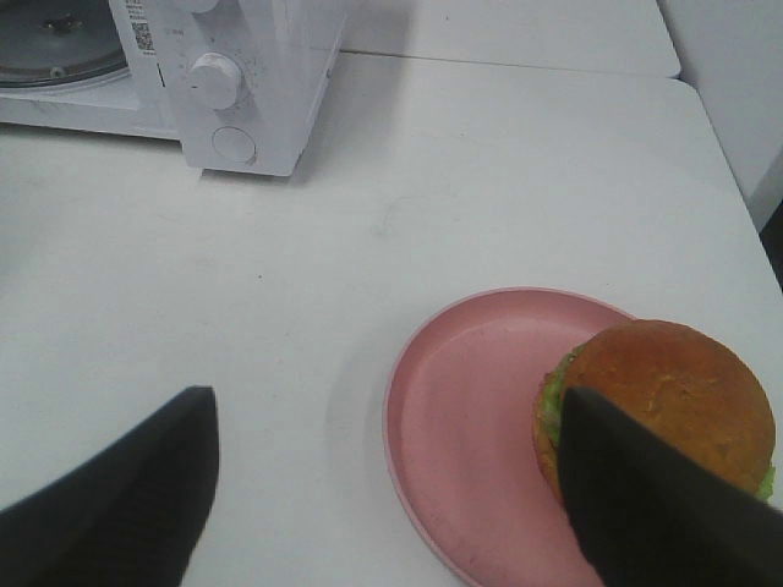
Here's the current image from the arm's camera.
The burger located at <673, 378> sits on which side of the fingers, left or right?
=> right
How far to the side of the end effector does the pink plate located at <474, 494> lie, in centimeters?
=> right by 5.1cm
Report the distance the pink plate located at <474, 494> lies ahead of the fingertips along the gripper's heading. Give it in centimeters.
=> 18.2cm
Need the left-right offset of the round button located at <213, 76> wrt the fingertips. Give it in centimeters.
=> left by 12.1cm
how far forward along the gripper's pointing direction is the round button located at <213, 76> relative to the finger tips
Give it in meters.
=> 0.364m
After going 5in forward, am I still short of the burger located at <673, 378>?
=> yes
